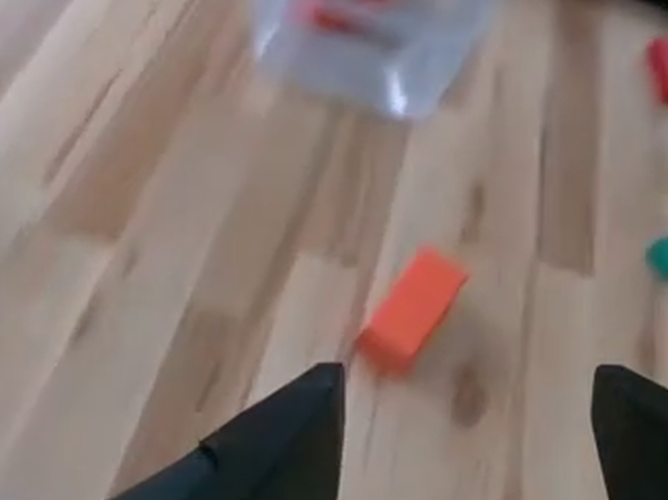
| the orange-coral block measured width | 0.030 m |
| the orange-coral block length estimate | 0.069 m |
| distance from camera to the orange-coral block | 0.334 m |
